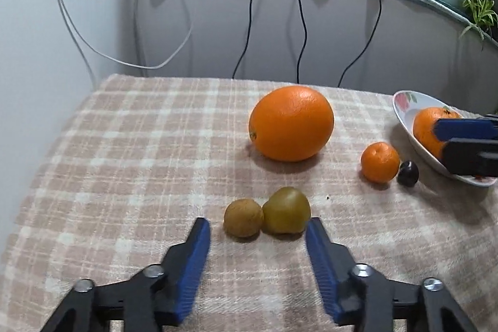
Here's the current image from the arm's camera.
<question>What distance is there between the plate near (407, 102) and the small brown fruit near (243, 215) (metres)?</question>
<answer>0.280 m</answer>
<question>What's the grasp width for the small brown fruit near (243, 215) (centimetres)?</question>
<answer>2.5 cm</answer>
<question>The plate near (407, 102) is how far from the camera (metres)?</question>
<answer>0.291 m</answer>
